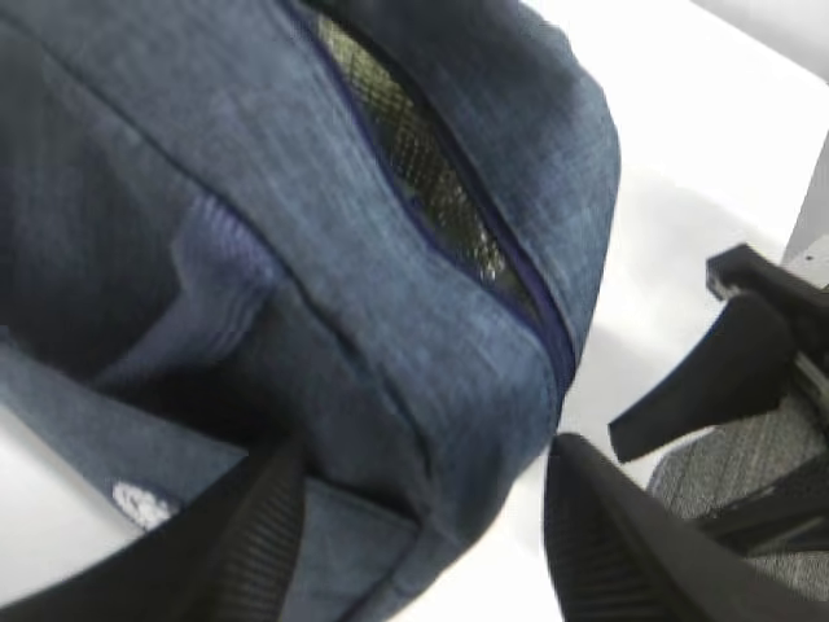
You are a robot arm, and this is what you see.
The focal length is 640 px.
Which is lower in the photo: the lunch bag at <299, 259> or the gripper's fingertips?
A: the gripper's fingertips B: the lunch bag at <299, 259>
A
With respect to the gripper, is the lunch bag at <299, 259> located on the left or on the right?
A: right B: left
B
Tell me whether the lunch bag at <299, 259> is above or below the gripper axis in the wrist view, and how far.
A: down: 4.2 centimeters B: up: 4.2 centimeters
B
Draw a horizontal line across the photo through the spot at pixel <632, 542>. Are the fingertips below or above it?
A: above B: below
A
